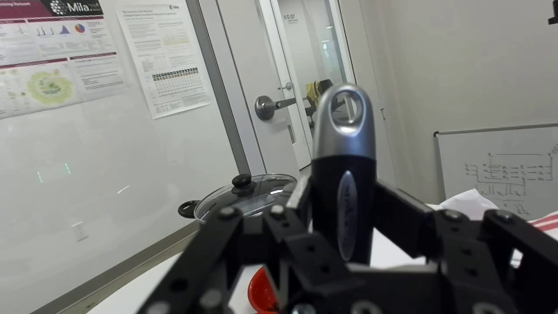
Given point [509, 48] and point [78, 83], return the one farther from the camera.
point [78, 83]

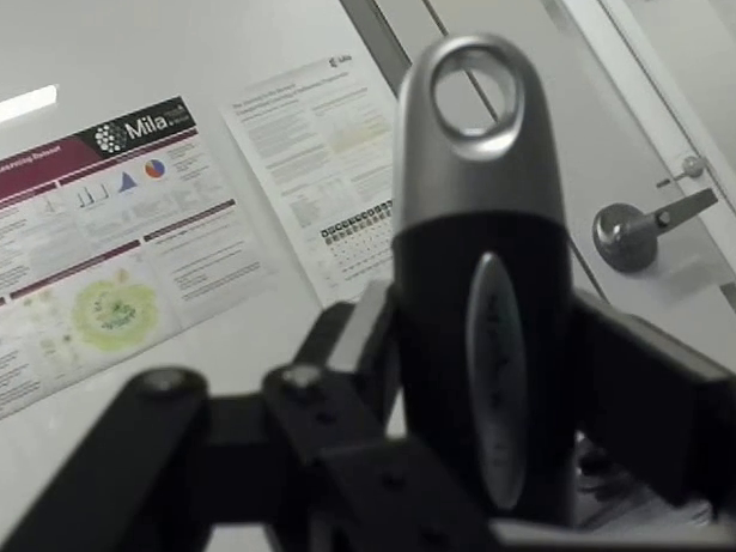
Given point [595, 137] and point [120, 448], return the one farther from the camera.
point [595, 137]

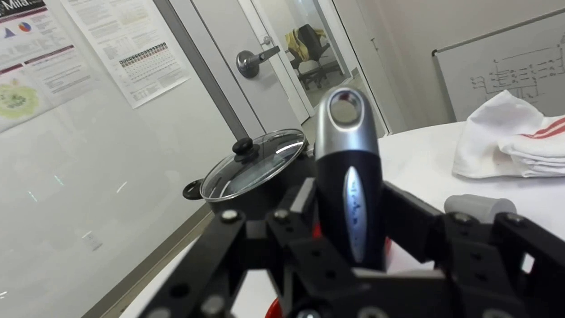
Given point [244, 98] and point [520, 111], return the one farther from the camera.
point [244, 98]

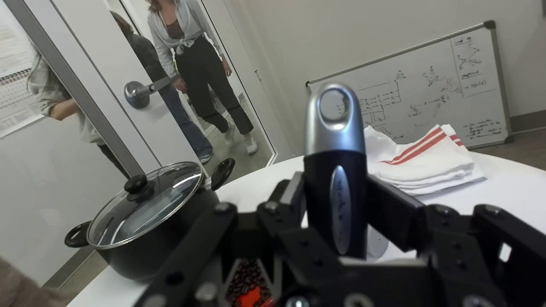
Given point [396, 279] and point [93, 80], return the one farther from the camera.
point [93, 80]

